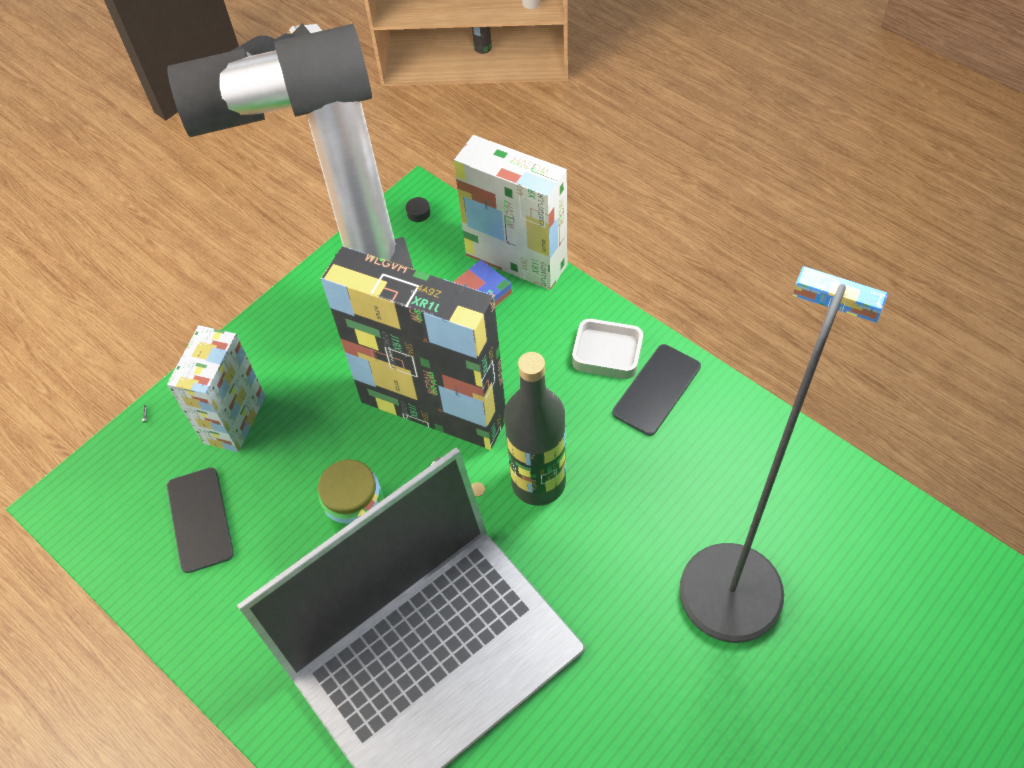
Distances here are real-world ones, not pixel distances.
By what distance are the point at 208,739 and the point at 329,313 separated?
39.60 inches

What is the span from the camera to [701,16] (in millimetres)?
3197

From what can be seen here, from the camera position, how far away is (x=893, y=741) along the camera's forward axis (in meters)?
1.272

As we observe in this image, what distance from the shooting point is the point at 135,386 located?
2588 millimetres

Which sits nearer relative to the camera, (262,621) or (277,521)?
(262,621)

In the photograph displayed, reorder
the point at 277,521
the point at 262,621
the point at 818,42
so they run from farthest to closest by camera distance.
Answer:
the point at 818,42
the point at 277,521
the point at 262,621

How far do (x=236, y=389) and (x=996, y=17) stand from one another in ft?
7.861

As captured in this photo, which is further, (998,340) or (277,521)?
(998,340)

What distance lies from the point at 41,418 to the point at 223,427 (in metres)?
1.311

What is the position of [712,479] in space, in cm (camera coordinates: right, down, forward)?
(27.7, 13.2, 146.7)

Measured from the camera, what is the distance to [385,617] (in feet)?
4.503

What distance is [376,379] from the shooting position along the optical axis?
147.6cm

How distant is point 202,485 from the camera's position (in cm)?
149.2

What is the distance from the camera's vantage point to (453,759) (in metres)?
1.276

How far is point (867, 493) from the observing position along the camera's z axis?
1.445m

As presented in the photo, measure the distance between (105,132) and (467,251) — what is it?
6.012ft

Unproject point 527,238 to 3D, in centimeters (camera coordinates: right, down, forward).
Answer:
(2.3, -21.5, 157.4)
